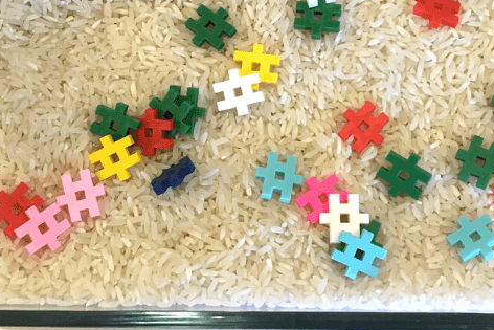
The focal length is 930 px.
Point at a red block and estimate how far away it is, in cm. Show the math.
Location: (363, 131)
Edges: (344, 140), (380, 113)
Size in pixels = √((380 − 344)² + (140 − 113)²) = 45 px
Physical size ≈ 1.9 cm
Depth = focal length × physical size / size in pixels = 930 × 1.9 / 45 = 39.3 cm
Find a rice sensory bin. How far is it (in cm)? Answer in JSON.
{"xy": [260, 77], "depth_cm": 39.1}
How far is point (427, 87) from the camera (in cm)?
39.4
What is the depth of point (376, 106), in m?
0.39
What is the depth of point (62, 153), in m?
0.39
